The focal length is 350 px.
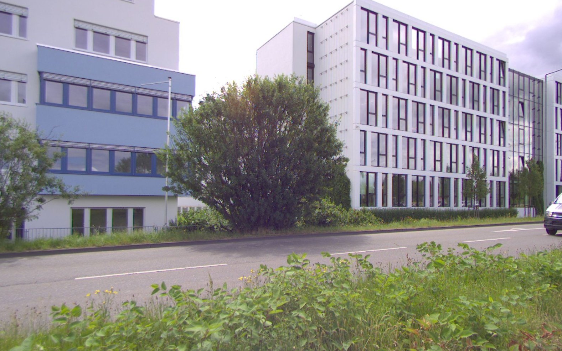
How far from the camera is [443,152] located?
3741cm

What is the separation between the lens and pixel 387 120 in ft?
109

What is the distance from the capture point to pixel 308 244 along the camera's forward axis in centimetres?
1073

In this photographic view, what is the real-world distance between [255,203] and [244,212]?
1.72ft

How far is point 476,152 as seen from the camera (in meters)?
40.7

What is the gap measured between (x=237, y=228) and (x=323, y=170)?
13.2 feet

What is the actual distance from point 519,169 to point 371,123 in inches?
720

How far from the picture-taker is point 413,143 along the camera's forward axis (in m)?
35.1

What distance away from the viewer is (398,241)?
1142cm

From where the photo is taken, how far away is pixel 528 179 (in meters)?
37.1

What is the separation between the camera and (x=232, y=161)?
38.1 ft

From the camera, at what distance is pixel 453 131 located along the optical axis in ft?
127

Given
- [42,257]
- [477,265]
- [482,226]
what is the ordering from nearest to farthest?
[477,265] < [42,257] < [482,226]

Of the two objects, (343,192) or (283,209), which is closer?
(283,209)

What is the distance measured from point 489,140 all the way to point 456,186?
8.58 m

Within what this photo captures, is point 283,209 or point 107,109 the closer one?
point 283,209

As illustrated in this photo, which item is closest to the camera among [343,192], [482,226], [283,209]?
[283,209]

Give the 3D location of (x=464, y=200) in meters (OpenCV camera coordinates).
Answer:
(20.33, 2.72, 39.31)

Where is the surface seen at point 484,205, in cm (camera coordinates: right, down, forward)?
(2233, 319, 3901)

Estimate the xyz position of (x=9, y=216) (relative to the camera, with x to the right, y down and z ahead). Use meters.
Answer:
(-7.89, 1.14, 9.96)

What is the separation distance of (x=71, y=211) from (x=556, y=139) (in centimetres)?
6096

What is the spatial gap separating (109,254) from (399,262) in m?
7.00

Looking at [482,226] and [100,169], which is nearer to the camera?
[482,226]
